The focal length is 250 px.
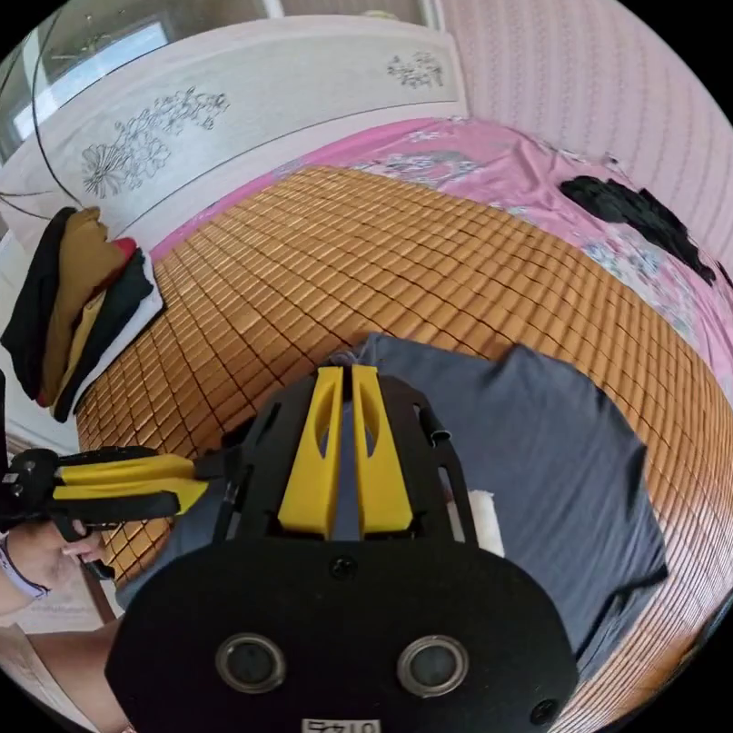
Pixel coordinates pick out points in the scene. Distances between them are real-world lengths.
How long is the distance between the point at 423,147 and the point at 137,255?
89.2 cm

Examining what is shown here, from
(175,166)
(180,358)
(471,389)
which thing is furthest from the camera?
(175,166)

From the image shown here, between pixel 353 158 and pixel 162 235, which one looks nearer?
pixel 162 235

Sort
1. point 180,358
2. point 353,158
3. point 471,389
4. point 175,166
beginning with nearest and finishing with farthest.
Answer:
point 471,389, point 180,358, point 175,166, point 353,158

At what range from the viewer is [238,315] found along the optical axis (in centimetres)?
33.4

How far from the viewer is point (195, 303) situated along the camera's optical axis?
1.192 ft

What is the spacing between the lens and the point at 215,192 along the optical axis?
55.1 cm

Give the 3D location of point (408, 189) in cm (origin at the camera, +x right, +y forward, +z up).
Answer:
(9.9, 48.1, 38.8)

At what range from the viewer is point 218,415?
257 millimetres

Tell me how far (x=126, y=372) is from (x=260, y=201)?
20.24 inches

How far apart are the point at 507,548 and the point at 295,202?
69.3 centimetres

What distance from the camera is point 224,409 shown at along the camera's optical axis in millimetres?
260

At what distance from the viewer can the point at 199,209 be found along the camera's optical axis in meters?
0.55

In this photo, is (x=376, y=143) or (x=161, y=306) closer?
(x=161, y=306)

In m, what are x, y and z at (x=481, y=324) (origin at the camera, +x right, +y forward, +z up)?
(0.136, 0.282, 0.049)

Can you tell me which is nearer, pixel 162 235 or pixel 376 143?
pixel 162 235

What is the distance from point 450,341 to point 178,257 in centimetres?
61.3

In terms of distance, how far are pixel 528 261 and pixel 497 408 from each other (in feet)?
0.86

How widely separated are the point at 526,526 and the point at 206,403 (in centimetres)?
35.9

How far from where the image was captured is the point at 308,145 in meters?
0.65

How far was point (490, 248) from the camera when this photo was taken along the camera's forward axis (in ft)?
1.16

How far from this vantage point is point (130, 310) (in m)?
0.30

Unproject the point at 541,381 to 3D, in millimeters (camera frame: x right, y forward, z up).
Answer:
(180, 227, -15)
